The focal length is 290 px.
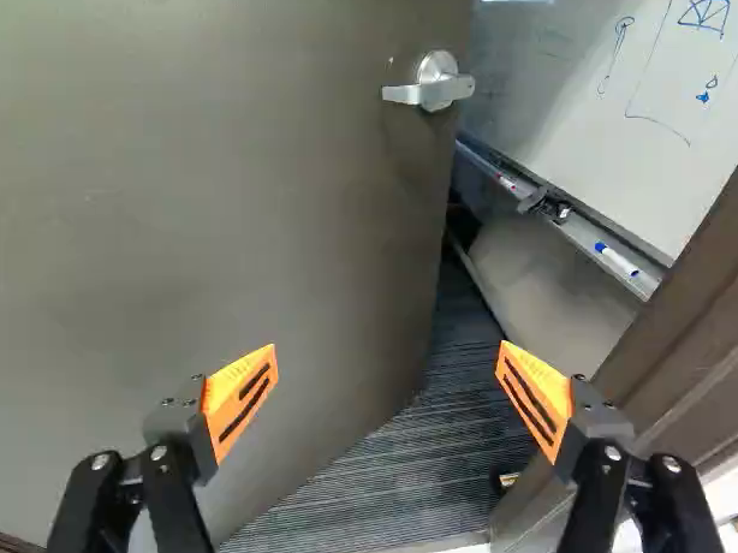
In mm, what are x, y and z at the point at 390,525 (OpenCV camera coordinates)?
(59, 697, 768)

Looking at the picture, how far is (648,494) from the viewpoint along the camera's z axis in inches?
3.58

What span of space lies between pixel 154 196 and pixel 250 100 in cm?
14.8

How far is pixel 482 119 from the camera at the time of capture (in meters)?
1.253

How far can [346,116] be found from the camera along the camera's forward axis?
1.311 ft

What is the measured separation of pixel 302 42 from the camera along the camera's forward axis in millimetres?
331

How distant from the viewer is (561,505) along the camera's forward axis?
0.435m

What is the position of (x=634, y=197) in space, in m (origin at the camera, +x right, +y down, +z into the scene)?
(0.577, -0.172, 0.589)

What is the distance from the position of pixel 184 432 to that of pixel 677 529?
0.165m

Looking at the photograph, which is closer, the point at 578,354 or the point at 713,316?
the point at 713,316

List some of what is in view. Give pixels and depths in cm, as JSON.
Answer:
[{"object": "silver lever handle", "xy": [432, 85], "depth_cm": 38.7}, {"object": "door", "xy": [230, 202], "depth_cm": 36.8}, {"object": "marker tray", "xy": [590, 237], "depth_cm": 68.3}, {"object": "whiteboard", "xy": [637, 103], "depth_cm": 56.3}]

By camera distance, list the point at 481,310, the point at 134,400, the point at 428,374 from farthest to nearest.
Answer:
the point at 481,310 > the point at 428,374 > the point at 134,400

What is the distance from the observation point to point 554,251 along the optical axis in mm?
1031

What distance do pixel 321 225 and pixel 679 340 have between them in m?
0.447

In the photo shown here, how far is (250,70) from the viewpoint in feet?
1.039

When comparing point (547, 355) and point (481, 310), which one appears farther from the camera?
point (481, 310)

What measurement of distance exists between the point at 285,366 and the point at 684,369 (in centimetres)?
56.5

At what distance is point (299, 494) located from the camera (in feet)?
2.755
